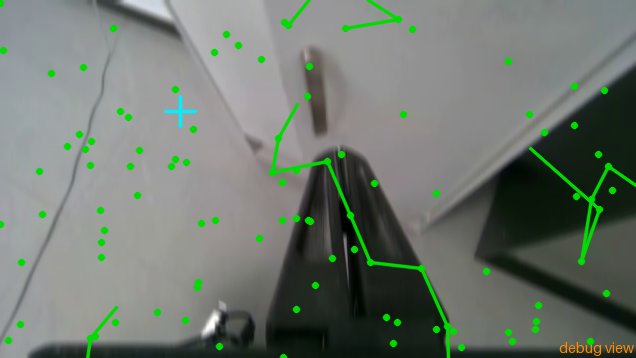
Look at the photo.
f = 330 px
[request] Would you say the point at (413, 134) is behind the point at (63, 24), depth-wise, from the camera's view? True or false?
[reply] False.
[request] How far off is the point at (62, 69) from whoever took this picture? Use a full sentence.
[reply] The distance between the camera and the point at (62, 69) comes out to 128 cm.
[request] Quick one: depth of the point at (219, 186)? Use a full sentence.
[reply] Judging by eye, the point at (219, 186) is 102 cm from the camera.
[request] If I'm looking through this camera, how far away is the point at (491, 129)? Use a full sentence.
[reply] The point at (491, 129) sits 39 cm from the camera.
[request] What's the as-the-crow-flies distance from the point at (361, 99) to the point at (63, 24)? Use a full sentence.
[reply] Going straight from the point at (361, 99) to the point at (63, 24) covers 152 cm.
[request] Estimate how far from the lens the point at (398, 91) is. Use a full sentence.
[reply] From the viewpoint of this photo, the point at (398, 91) is 41 cm away.
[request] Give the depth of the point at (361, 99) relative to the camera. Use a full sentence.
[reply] Judging by eye, the point at (361, 99) is 46 cm from the camera.
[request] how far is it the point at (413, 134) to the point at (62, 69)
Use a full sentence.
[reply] The actual distance between the point at (413, 134) and the point at (62, 69) is close to 145 cm.
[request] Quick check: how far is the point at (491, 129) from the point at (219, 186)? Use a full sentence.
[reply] The real-world distance between the point at (491, 129) and the point at (219, 186) is approximately 82 cm.
